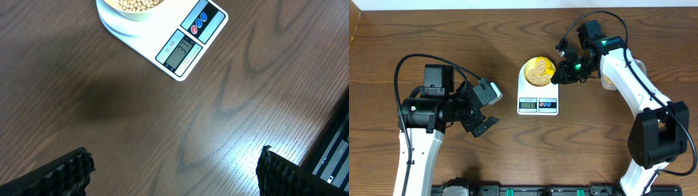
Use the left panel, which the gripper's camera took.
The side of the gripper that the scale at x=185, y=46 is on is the right.
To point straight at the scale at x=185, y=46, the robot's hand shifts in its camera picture up.
